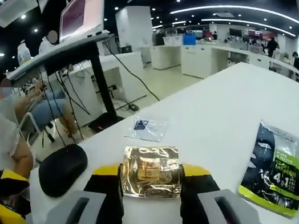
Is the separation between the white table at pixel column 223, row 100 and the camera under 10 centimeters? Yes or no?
no
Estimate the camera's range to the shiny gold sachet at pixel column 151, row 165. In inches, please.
4.3 inches
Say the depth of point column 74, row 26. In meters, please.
0.278 meters
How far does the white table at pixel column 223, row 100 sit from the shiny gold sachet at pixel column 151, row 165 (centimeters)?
22.9 centimeters
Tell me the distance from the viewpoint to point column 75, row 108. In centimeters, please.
132.8 centimeters
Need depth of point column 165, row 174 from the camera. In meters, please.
0.099 meters
